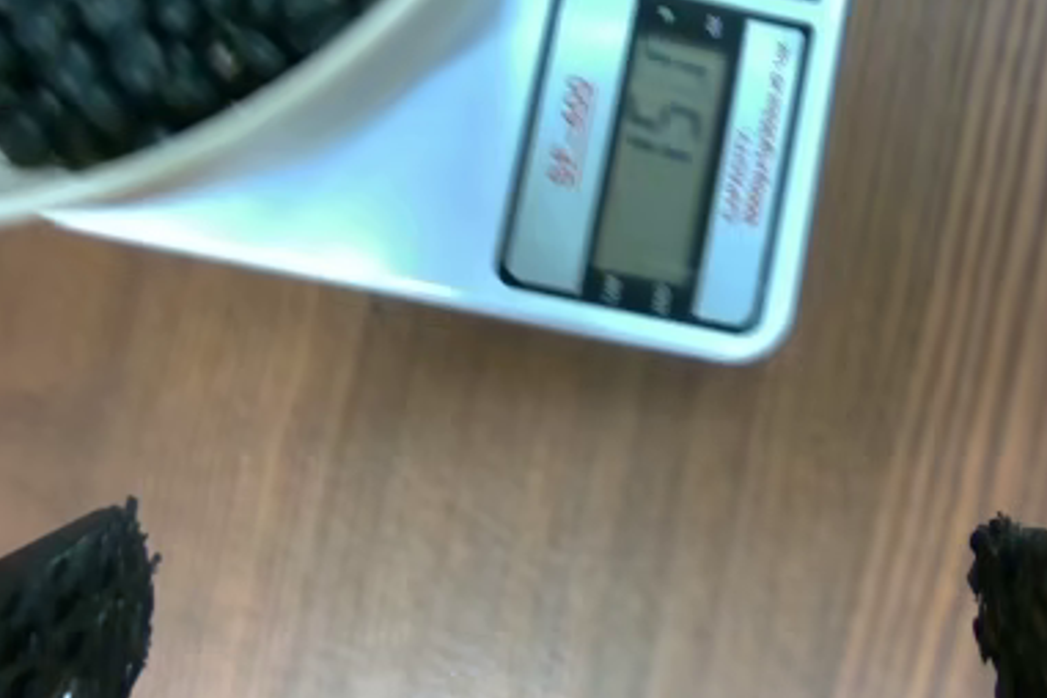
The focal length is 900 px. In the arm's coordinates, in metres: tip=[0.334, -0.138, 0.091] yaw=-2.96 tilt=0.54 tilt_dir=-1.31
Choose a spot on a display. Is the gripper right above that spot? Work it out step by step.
Display: pixel (671, 114)
Spot straight below the gripper: (601, 443)
Offset right in the image ~ 0.015 m
Offset up in the image ~ 0.069 m
Image right, in the arm's axes = (cos(yaw), sin(yaw)) = (cos(-2.96), sin(-2.96)) = (-0.984, -0.181)
Image up, in the arm's axes = (-sin(yaw), cos(yaw)) = (0.181, -0.984)
Move = offset right * image right + offset up * image up = 0.015 * (-0.984, -0.181) + 0.069 * (0.181, -0.984) = (-0.002, -0.071) m
New position = tip + move = (0.334, -0.138) + (-0.002, -0.071) = (0.332, -0.209) m
Distance to move = sqrt((-0.002)**2 + (-0.071)**2) = 0.071 m
Lined up (within 0.02 m)? 0.071 >= 0.02, so no
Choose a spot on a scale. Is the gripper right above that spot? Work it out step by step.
Scale: pixel (567, 193)
Spot straight below the gripper: (601, 443)
Offset right in the image ~ -0.007 m
Offset up in the image ~ 0.052 m
Image right, in the arm's axes = (cos(yaw), sin(yaw)) = (cos(-2.96), sin(-2.96)) = (-0.984, -0.181)
Image up, in the arm's axes = (-sin(yaw), cos(yaw)) = (0.181, -0.984)
Move = offset right * image right + offset up * image up = -0.007 * (-0.984, -0.181) + 0.052 * (0.181, -0.984) = (0.016, -0.050) m
New position = tip + move = (0.334, -0.138) + (0.016, -0.050) = (0.350, -0.188) m
Distance to move = sqrt(0.016**2 + (-0.050)**2) = 0.052 m
Lined up (within 0.02 m)? 0.052 >= 0.02, so no
